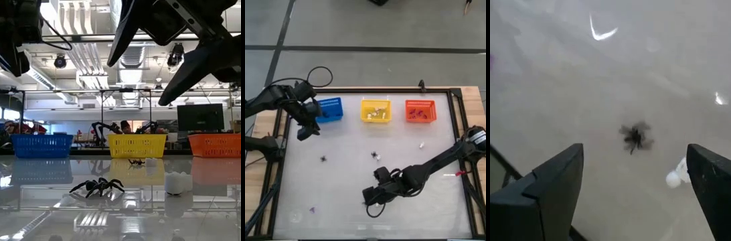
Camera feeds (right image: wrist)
am I lined up on the spider located at [636, 136] to within 1.6 cm
Reply YES or NO.
Answer: NO
How far ahead along the tool axis is the spider located at [636, 136] from the TCP, in cm?
Answer: 8.4 cm
